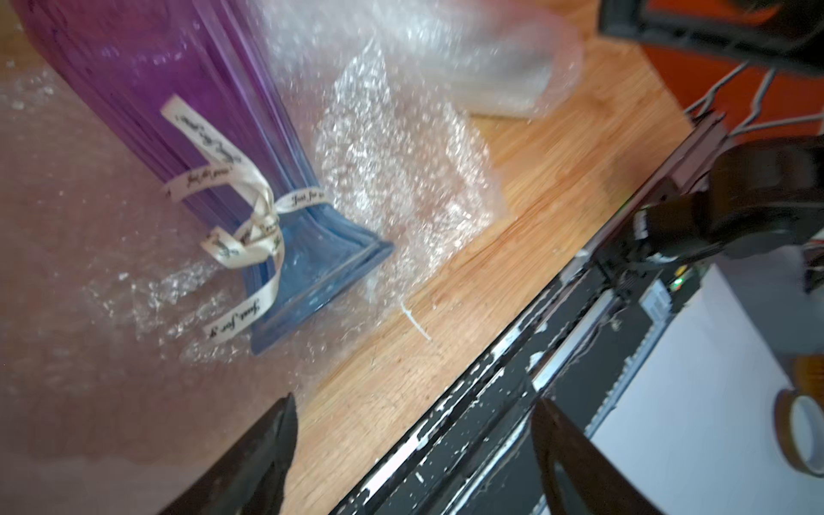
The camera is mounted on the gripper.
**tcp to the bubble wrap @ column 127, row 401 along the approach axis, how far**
0.056 m

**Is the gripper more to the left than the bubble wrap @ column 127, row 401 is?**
no

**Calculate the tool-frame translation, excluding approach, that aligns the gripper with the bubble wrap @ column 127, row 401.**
0.178 m to the left, then 0.070 m down

